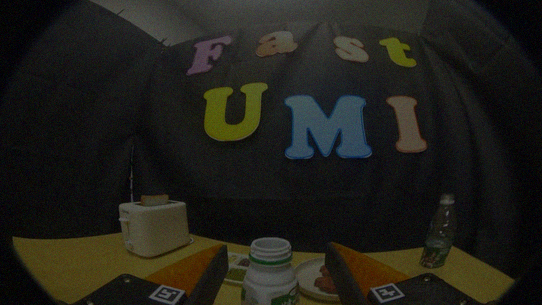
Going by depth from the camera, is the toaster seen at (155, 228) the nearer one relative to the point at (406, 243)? Yes
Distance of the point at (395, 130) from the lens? 62.0 cm
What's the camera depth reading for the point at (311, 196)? 66.0 cm
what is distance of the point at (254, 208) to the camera 70.5 cm
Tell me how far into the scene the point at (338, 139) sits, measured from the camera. 67.1 cm
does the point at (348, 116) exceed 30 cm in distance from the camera Yes
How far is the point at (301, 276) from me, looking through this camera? 29.4 cm
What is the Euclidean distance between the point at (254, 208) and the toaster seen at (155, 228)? 37.9 cm
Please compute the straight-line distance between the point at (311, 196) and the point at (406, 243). 44.2 cm
